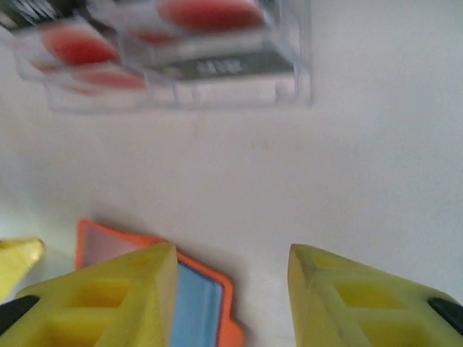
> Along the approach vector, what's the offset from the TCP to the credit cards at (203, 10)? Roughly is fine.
11 cm.
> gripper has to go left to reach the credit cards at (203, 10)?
Yes.
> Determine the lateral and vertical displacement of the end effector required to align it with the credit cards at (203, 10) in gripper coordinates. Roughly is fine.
1 cm to the left, then 5 cm up.
